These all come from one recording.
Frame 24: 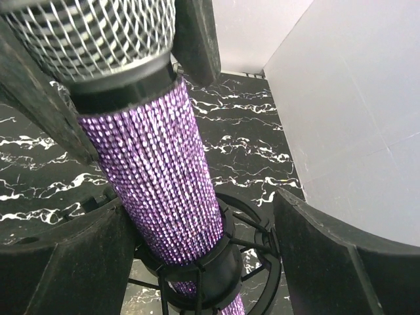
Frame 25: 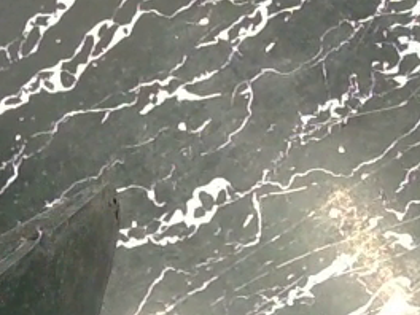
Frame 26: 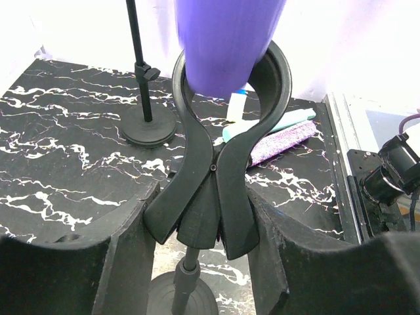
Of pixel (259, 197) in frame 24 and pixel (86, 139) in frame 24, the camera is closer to pixel (86, 139) in frame 24.
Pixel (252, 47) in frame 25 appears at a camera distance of 51 centimeters.
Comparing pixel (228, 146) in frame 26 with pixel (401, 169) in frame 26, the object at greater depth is pixel (401, 169) in frame 26.
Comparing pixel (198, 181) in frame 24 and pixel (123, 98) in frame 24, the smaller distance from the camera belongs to pixel (123, 98) in frame 24.
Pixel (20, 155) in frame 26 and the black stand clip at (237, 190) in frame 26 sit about 50 centimeters from each other.
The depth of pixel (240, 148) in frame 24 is 66 centimeters.
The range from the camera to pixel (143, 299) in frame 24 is 44 centimeters.
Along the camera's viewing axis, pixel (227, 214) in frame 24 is 13 centimeters out.
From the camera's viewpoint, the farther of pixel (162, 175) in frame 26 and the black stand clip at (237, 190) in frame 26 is pixel (162, 175) in frame 26.
